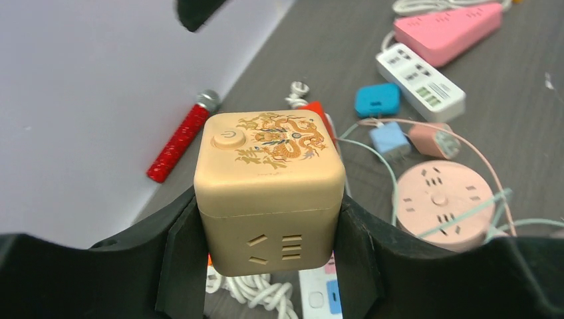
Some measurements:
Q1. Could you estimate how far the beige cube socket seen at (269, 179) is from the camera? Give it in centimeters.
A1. 10.0 cm.

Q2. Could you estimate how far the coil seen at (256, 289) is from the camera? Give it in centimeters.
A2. 35.5 cm.

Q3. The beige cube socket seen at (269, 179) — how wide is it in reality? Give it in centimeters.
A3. The beige cube socket seen at (269, 179): about 5.4 cm.

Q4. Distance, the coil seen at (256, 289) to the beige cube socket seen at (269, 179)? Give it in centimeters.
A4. Looks like 29.9 cm.

